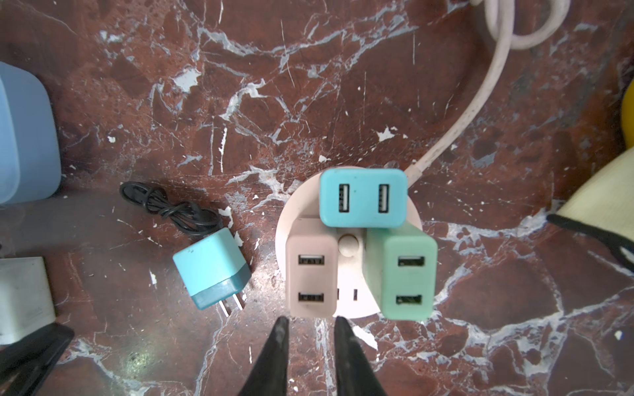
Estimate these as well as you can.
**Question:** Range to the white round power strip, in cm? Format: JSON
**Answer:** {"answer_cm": 15.8}

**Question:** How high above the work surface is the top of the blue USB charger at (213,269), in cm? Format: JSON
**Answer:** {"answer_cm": 2.8}

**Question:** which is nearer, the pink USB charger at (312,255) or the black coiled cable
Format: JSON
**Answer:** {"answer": "pink USB charger"}

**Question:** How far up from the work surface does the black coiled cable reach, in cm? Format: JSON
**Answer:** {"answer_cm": 2.4}

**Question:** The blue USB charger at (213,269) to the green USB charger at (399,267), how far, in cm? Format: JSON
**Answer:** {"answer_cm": 12.7}

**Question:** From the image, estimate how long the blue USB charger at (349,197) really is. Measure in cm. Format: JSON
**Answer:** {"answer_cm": 4.0}

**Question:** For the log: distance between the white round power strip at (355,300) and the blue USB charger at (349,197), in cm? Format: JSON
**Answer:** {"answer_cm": 8.7}

